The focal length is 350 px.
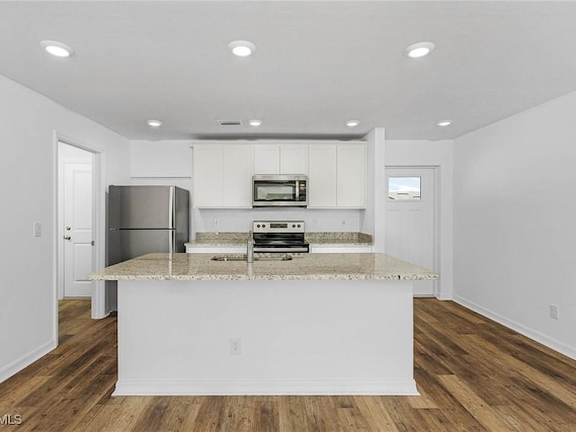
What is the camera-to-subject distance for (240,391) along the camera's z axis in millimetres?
2352

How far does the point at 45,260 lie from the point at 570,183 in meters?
4.62

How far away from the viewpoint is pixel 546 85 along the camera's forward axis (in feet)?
9.48

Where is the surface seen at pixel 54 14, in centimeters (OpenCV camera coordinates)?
(-119, -102, 173)

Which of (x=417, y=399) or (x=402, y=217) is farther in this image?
(x=402, y=217)

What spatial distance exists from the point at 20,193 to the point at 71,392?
5.15 feet

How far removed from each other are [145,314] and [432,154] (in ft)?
14.0

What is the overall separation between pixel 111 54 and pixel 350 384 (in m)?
2.67

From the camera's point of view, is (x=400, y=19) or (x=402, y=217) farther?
(x=402, y=217)

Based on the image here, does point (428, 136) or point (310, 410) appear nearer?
point (310, 410)

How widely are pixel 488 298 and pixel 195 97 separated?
3951mm

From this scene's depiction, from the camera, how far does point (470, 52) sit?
2.23 m

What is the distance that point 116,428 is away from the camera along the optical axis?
1960mm

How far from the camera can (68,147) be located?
488 centimetres

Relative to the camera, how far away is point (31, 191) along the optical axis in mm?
2841

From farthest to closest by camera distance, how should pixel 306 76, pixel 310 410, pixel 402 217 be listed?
pixel 402 217 → pixel 306 76 → pixel 310 410

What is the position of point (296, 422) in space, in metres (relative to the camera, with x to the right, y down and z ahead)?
(0.05, 1.20, 2.04)

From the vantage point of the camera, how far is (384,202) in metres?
4.29

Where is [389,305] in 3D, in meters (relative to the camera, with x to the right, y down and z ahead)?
(0.69, 0.61, 2.41)

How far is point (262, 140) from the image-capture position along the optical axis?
4.73 metres

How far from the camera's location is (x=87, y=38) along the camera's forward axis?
1.98 meters

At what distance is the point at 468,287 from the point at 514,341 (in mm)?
1261

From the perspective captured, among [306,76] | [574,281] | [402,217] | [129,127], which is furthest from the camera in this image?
[402,217]
